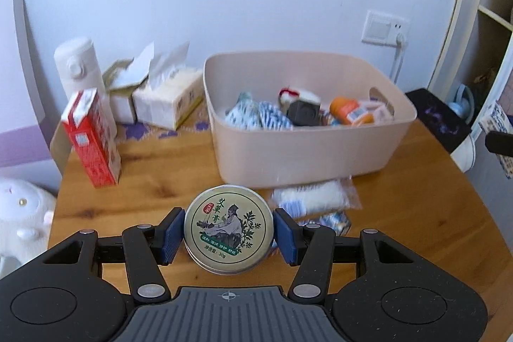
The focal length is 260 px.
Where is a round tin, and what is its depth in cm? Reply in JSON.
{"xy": [229, 221], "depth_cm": 12.6}
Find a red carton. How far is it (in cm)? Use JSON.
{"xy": [83, 121], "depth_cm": 25.3}
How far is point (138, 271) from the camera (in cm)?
7.1
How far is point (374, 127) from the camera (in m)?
0.265
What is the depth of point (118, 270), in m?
0.259
